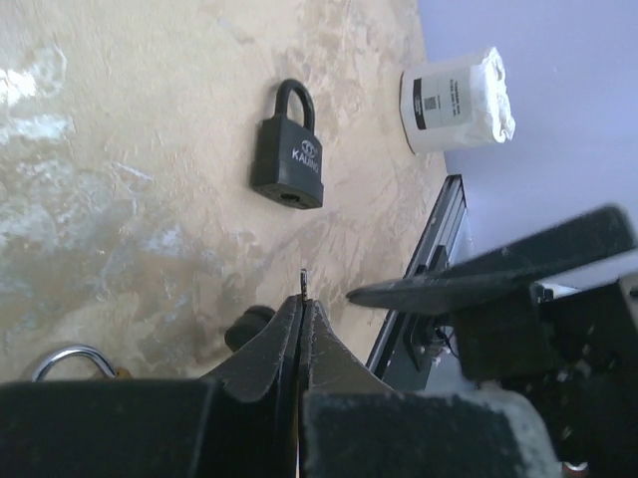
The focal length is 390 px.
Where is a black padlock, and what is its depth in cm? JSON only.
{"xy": [286, 168], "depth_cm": 24.4}
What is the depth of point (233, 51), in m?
0.241
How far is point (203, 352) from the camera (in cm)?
22.0
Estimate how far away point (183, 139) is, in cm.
21.0
